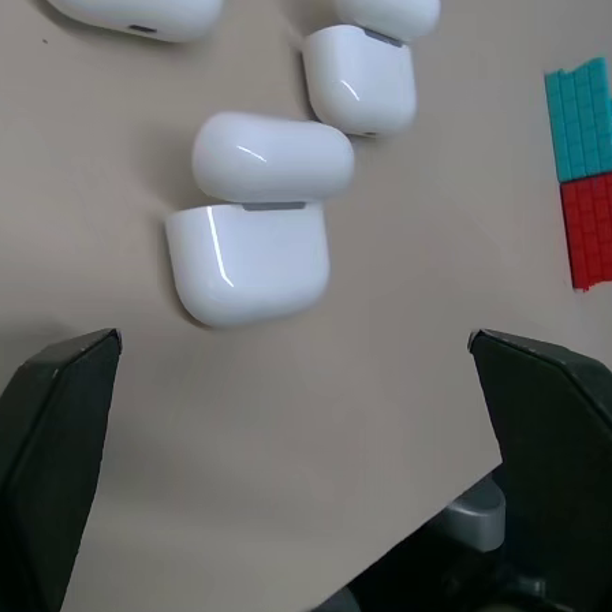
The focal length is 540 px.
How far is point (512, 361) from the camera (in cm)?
8.7
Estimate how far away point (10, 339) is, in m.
0.110
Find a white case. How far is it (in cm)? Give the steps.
Position in the image: (160, 15)
Endpoints: (70, 17), (217, 17)
Span in the image = 217 - 70 = 147 px
Real span ≈ 3.6 cm
Depth = focal length * real span / span in the image = 540 * 3.6 / 147 = 13.2 cm
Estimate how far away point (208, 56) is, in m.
0.147
